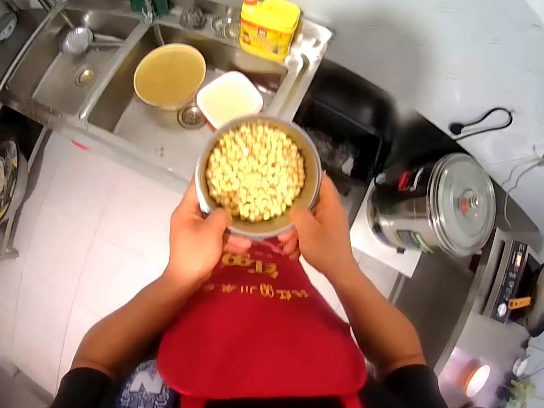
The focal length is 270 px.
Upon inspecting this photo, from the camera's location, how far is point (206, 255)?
1.000 ft

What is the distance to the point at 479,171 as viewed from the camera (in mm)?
824

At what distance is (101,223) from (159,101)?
920 millimetres

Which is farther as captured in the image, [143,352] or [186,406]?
[143,352]

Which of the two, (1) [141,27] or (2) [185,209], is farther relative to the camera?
(1) [141,27]

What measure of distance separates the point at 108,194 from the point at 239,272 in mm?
1313

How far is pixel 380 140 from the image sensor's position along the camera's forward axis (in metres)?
1.120

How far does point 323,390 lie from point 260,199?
259mm

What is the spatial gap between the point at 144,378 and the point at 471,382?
1301 mm

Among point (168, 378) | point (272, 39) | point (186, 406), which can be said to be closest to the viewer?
point (186, 406)

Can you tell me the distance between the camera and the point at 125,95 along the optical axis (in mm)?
804

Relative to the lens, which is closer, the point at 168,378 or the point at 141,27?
the point at 168,378

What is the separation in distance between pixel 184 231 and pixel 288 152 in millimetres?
179

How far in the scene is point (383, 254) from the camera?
49.92 inches

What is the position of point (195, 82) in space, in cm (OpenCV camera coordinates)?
(-25.0, -41.0, 82.4)

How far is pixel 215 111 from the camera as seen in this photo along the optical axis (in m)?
0.843

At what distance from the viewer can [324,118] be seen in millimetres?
1224

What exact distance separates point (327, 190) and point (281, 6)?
0.513 metres

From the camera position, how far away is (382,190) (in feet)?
4.124

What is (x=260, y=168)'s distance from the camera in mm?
375

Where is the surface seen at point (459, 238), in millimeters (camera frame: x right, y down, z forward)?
(656, 111, 784)

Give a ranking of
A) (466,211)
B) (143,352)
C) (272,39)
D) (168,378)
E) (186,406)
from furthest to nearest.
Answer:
1. (466,211)
2. (272,39)
3. (143,352)
4. (168,378)
5. (186,406)

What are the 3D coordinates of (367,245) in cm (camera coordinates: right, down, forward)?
(48.1, 20.2, 130.0)
